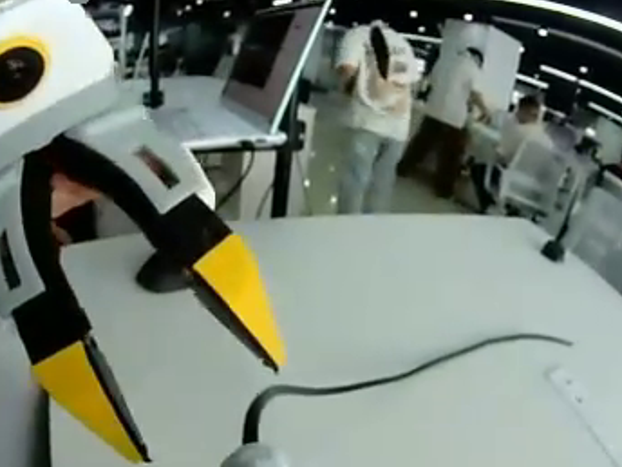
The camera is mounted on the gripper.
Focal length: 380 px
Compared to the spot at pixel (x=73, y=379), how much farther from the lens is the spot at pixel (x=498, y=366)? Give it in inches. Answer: Close to 13.0 inches.
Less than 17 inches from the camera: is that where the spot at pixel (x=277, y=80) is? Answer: No
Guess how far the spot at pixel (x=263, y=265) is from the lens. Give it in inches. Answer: 21.0 inches.
